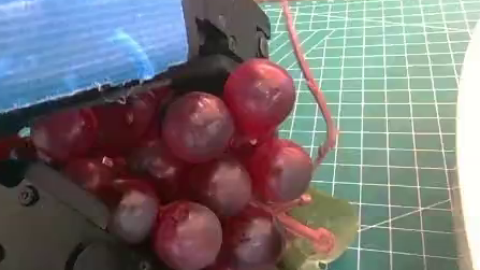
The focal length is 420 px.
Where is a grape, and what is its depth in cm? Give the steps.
Location: (205, 175)
Opposite edges: (213, 162), (229, 215)
Apparent size = sqrt((229 - 213)^2 + (215 - 162)^2) = 55 px
True size ≈ 1.5 cm
Depth = focal length * true size / apparent size = 420 * 1.5 / 55 = 11.5 cm
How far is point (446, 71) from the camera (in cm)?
19.0
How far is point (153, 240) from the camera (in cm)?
10.3
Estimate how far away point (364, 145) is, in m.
0.168
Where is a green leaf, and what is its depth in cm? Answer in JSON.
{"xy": [302, 246], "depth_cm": 12.7}
